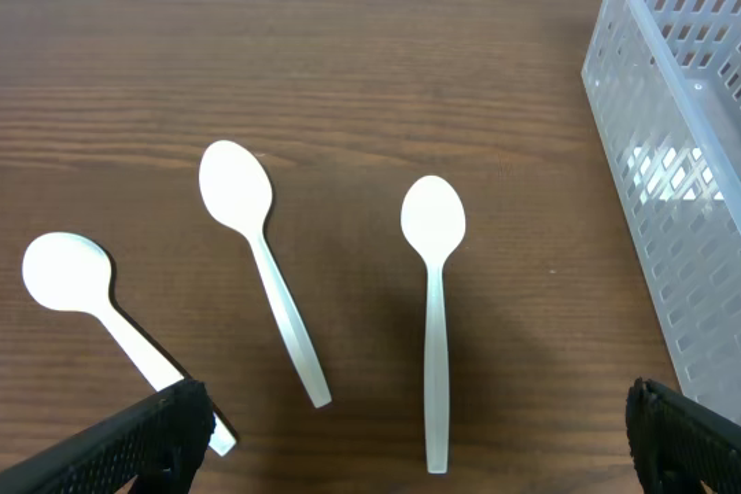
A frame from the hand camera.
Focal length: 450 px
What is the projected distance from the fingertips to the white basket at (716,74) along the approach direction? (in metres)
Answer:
Around 0.291m forward.
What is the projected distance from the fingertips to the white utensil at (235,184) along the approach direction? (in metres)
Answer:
Around 0.181m forward.
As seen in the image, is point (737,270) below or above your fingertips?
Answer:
Point (737,270) appears above the fingertips in the image.
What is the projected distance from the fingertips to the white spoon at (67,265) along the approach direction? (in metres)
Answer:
Around 0.135m forward.
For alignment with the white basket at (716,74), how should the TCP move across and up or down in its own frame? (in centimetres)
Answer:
The sideways and vertical offset from the gripper's axis to the white basket at (716,74) is 23.2cm to the right and 4.3cm up.
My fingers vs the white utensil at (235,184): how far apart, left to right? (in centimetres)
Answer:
For the white utensil at (235,184): 10.4cm to the left.
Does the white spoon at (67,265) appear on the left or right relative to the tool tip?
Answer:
Pretty sure it's left.
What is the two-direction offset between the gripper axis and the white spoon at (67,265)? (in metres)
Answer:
To center the white spoon at (67,265) on the tool axis, the gripper moves 0.183m to the left and 0.039m down.
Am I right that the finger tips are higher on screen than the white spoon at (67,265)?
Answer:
No.
